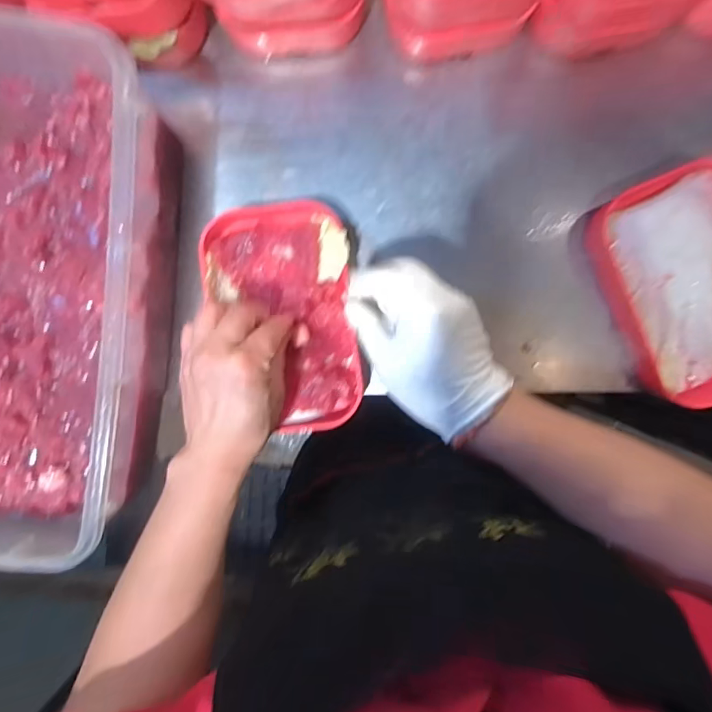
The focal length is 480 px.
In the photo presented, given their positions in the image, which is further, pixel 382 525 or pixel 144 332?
pixel 144 332

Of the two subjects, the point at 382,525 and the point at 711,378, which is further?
the point at 711,378

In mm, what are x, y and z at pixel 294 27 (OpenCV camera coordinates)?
(-50, -265, 389)

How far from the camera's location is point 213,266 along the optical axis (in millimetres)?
409

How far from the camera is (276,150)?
432 millimetres

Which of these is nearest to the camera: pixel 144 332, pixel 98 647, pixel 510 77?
pixel 98 647

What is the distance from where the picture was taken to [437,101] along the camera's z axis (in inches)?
16.53

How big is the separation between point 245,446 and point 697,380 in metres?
0.377

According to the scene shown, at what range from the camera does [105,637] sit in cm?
31.2

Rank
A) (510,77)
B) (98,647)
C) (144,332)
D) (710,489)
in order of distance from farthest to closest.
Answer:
(510,77) → (144,332) → (98,647) → (710,489)

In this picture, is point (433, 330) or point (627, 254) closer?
point (433, 330)

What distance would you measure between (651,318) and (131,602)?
1.485 ft

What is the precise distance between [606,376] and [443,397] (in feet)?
0.713

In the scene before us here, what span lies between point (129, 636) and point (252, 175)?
1.201 ft

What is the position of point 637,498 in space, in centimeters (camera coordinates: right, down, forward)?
(16.5, 8.3, 28.2)

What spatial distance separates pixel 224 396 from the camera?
327 mm

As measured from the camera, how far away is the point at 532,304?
43.8cm

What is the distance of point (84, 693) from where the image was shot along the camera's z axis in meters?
0.299

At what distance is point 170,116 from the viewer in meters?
0.427

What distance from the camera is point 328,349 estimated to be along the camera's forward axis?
42.0cm

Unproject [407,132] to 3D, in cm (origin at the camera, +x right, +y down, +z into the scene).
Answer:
(4.5, -19.6, 42.3)

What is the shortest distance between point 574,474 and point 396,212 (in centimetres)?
26.0

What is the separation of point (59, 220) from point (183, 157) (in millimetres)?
117
